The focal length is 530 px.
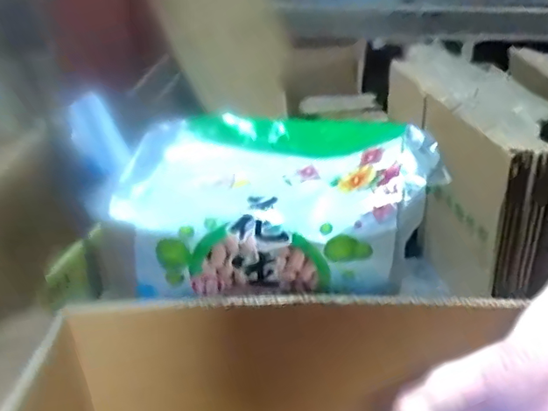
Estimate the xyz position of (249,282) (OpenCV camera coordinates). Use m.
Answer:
(-0.041, 0.125, 0.871)

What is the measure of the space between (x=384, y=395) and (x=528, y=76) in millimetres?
1654

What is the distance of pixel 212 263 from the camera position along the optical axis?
86.6 centimetres

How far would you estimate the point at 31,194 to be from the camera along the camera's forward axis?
47.29 inches

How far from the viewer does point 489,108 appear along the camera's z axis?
135.6 centimetres

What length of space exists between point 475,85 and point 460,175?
247 millimetres

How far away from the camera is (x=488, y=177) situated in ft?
4.54

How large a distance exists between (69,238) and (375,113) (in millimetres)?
1008

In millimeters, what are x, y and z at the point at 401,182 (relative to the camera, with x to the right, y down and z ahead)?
(192, -35, 808)

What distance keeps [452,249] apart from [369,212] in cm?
80.3

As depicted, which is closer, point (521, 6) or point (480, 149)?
point (480, 149)

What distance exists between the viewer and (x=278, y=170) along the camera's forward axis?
91.0 cm

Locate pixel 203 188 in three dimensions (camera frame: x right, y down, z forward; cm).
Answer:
(-11.5, -2.8, 87.5)

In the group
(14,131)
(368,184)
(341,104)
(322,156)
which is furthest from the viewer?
(341,104)

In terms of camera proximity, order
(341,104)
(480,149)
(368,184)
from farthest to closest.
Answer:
1. (341,104)
2. (480,149)
3. (368,184)

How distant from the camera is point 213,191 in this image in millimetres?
883

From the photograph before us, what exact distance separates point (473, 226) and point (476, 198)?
0.07m

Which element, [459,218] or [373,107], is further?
[373,107]

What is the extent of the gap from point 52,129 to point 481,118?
40.01 inches

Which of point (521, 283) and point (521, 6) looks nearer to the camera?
point (521, 283)

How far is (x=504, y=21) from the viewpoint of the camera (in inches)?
74.49

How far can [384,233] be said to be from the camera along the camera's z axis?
802mm

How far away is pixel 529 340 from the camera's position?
0.29 metres
